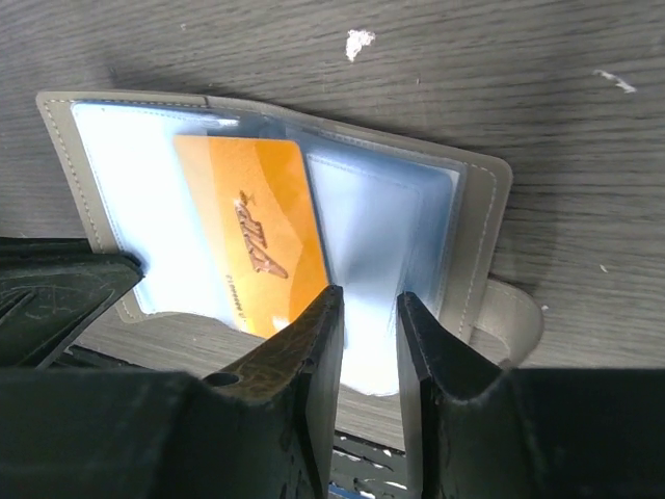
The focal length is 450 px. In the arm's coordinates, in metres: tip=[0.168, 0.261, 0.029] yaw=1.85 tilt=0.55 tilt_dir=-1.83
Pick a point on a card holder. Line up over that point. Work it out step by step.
Card holder: at (437, 189)
Where the gripper would land: (377, 291)
Error right in the picture ≈ 0.017 m
Error up in the picture ≈ 0.040 m
Picture right, in the arm's axes = (cos(yaw), sin(yaw)) = (cos(1.85), sin(1.85)) = (-0.276, 0.961)
Picture up, in the arm's axes = (-sin(yaw), cos(yaw)) = (-0.961, -0.276)
Move = error right · picture right + error up · picture up = 0.017 · (-0.276, 0.961) + 0.040 · (-0.961, -0.276) = (-0.043, 0.005) m
Target = tip + move = (0.168, 0.261) + (-0.043, 0.005) = (0.125, 0.266) m
Length of the move = √((-0.043)² + 0.005²) = 0.043 m
Lined up to begin with (within 0.02 m)? 0.043 ≥ 0.02, so no
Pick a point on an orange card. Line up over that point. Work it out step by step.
Orange card: at (244, 172)
Where the gripper would land: (377, 291)
Error right in the picture ≈ -0.046 m
Error up in the picture ≈ 0.037 m
Picture right, in the arm's axes = (cos(yaw), sin(yaw)) = (cos(1.85), sin(1.85)) = (-0.276, 0.961)
Picture up, in the arm's axes = (-sin(yaw), cos(yaw)) = (-0.961, -0.276)
Move = error right · picture right + error up · picture up = -0.046 · (-0.276, 0.961) + 0.037 · (-0.961, -0.276) = (-0.023, -0.054) m
Target = tip + move = (0.168, 0.261) + (-0.023, -0.054) = (0.145, 0.207) m
Length of the move = √((-0.023)² + (-0.054)²) = 0.059 m
Lined up to begin with (within 0.02 m)? 0.059 ≥ 0.02, so no
